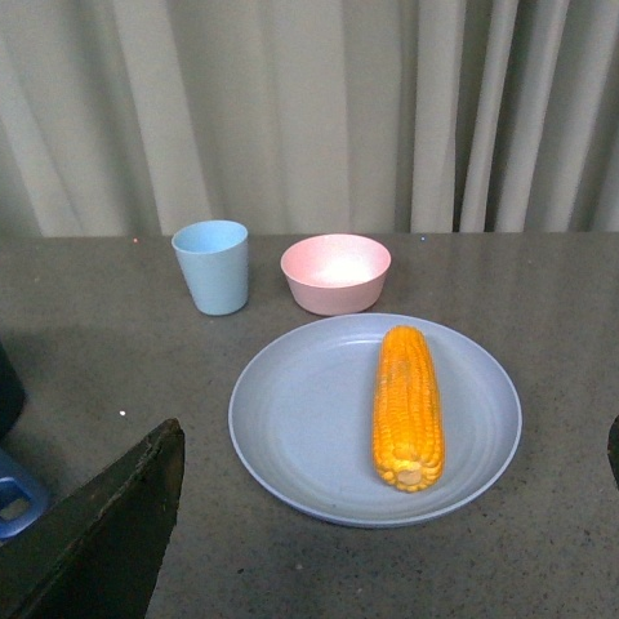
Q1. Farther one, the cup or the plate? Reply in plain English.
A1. When the cup and the plate are compared by camera distance, the farther is the cup.

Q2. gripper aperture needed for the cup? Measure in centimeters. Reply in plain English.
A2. The cup has a width of 6.6 centimeters.

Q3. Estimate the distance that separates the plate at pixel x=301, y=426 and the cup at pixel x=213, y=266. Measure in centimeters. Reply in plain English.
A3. Between the plate and the cup, the distance is 19.4 centimeters.

